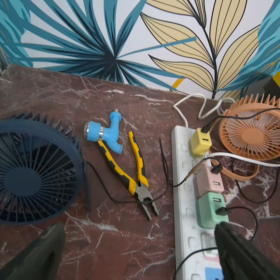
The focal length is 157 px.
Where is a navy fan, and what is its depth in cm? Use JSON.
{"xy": [17, 175], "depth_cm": 17.9}
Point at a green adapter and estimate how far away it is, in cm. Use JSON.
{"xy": [210, 211], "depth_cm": 23.2}
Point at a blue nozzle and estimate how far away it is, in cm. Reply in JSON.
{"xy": [107, 132], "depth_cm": 32.6}
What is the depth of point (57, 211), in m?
0.21
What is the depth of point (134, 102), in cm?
43.8
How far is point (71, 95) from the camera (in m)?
0.40
